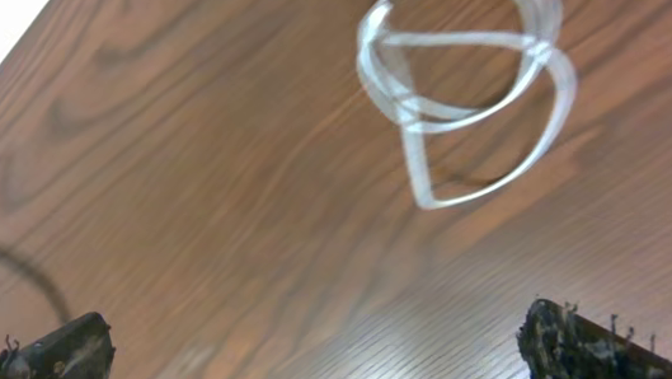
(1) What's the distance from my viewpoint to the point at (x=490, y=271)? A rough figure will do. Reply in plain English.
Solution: About 0.27m from the camera.
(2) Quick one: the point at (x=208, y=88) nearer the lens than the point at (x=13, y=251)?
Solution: Yes.
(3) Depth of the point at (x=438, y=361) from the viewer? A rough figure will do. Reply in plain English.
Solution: I'd say 0.28m.
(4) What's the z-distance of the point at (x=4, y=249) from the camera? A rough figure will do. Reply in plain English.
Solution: Approximately 0.36m.
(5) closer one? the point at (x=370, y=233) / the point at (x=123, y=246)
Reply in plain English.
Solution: Pretty sure it's the point at (x=370, y=233).
